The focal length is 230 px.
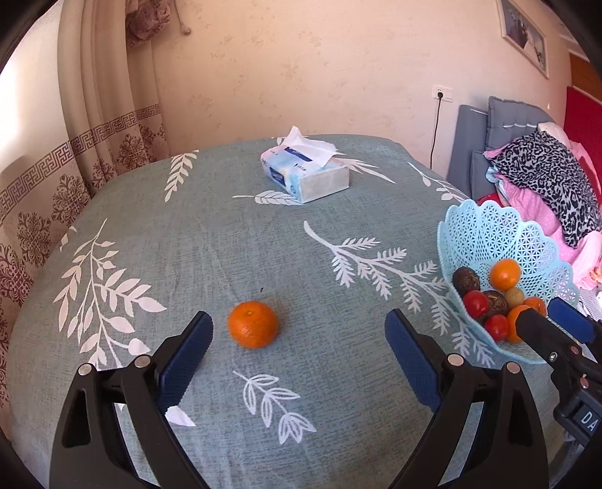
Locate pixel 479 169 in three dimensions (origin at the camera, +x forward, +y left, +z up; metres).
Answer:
(1.038, -1.115, 0.484)

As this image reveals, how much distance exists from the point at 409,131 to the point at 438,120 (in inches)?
9.84

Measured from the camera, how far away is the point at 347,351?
0.174 m

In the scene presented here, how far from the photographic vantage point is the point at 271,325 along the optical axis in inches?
6.70

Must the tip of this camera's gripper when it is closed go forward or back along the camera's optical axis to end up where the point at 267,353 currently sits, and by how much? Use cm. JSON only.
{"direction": "forward", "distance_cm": 4.5}

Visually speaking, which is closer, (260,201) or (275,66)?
(260,201)

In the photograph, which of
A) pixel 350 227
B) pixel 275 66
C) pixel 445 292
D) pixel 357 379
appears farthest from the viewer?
pixel 275 66

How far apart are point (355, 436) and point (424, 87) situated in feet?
4.898

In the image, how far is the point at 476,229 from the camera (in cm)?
23.4

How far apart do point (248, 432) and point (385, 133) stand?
1.343m

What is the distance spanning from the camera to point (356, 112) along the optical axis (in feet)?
3.304

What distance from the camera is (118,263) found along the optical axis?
24.5 centimetres

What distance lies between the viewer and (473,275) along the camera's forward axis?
0.608 ft

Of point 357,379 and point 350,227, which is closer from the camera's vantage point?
point 357,379

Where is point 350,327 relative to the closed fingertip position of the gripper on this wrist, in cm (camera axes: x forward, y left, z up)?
(5.9, -4.5, -3.4)

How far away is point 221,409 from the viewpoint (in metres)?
0.138

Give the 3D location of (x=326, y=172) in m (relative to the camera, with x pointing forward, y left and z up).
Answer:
(0.314, -0.040, 0.107)

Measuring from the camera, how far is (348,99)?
95.9 cm

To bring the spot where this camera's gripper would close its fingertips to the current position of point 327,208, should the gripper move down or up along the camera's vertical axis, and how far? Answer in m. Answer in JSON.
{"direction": "up", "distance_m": 0.089}

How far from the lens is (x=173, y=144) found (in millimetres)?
929

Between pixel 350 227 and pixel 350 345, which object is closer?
pixel 350 345

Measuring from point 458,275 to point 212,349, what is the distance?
242 millimetres

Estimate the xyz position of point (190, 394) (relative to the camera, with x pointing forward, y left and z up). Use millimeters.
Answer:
(144, 87, -117)

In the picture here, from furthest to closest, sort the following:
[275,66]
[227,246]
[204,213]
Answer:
[275,66] → [204,213] → [227,246]

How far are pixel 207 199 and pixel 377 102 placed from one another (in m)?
1.086

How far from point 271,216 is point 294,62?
0.947 meters

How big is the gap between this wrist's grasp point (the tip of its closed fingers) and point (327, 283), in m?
0.100
